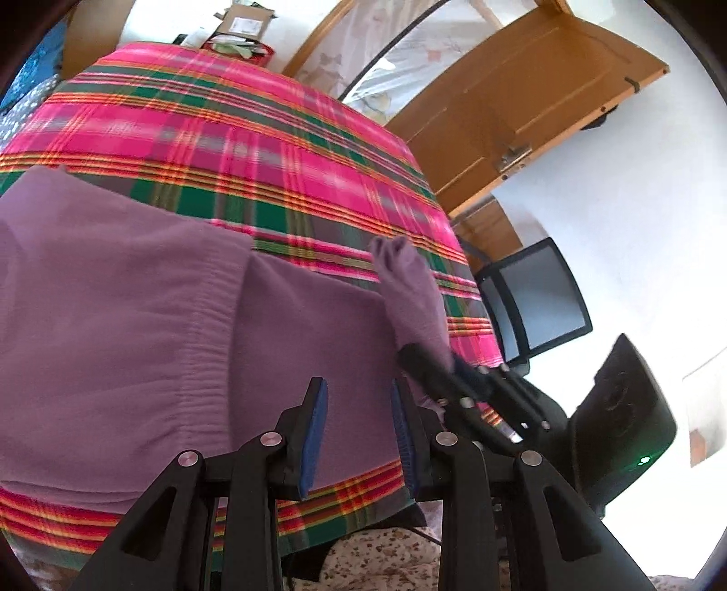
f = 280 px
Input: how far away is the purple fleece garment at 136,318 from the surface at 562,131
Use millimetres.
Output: 1354 mm
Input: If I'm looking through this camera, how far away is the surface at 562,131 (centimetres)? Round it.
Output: The surface at 562,131 sits about 75 cm away.
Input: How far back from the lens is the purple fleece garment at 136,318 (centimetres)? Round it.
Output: Depth: 12 cm.
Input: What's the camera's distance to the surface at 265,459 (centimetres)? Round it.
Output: 7 cm from the camera.
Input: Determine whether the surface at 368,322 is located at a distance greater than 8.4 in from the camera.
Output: yep
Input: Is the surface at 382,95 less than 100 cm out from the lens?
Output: nope
